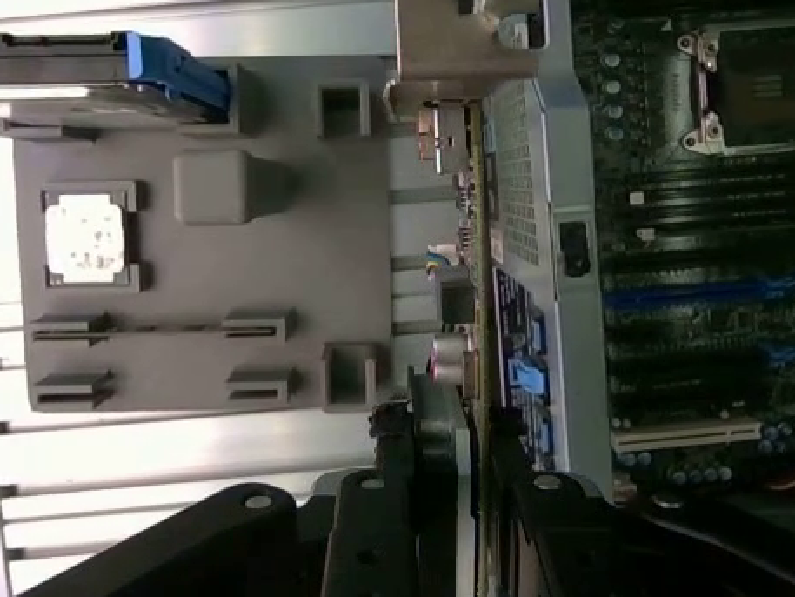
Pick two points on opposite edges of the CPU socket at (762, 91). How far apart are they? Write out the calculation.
Real span ≈ 7.2 cm
Edges: (759, 24), (766, 151)
Span in the image = √((766 - 759)² + (151 - 24)²) = 127 px
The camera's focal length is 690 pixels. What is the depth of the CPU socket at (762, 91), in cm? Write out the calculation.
Distance from the camera = focal length · real span / span in the image = 690 · 7.2 / 127 = 39.1 cm
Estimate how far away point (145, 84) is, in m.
0.256
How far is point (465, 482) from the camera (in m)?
0.130
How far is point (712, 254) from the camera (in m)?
0.395
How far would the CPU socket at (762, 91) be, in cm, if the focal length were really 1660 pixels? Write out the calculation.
Distance from the camera = focal length · real span / span in the image = 1660 · 7.2 / 127 = 94.1 cm
